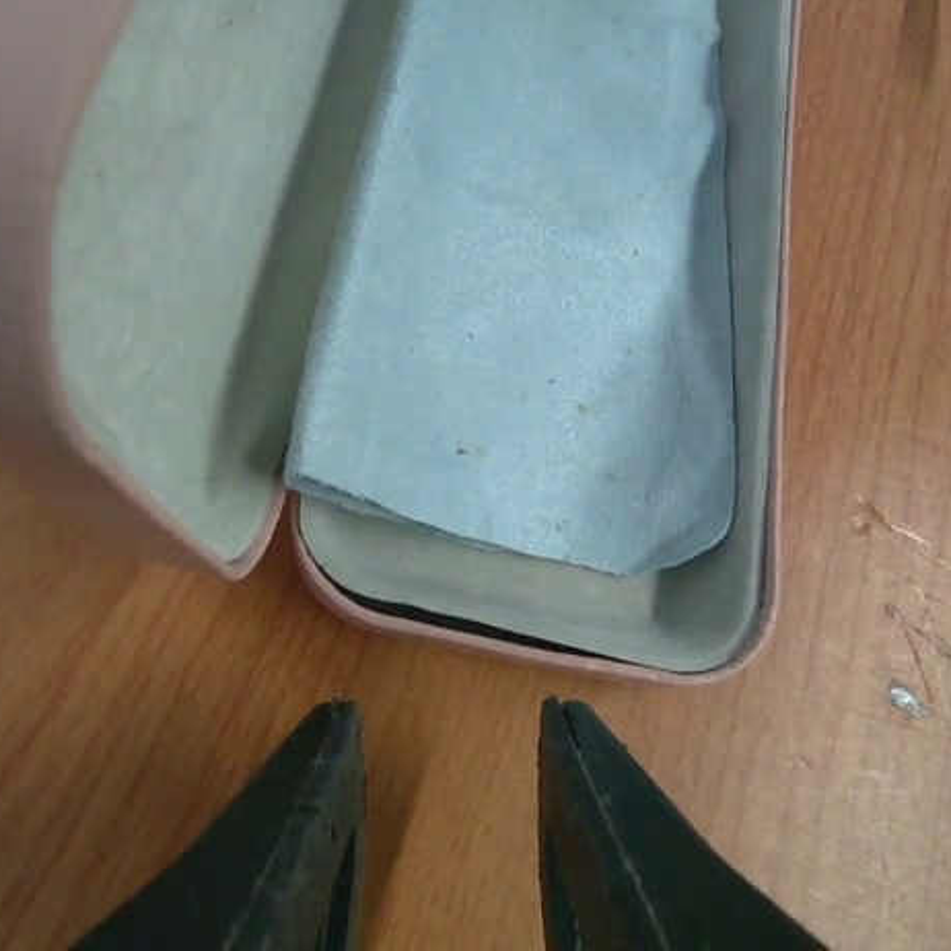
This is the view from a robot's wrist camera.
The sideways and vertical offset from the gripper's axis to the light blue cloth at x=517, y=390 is 1.0 centimetres to the right and 3.0 centimetres up.
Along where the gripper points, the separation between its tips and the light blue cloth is 4.3 centimetres.
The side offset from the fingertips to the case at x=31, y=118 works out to 2.2 centimetres to the left.
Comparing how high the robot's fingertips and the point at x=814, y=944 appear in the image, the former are higher.
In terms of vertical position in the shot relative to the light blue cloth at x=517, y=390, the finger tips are further down.
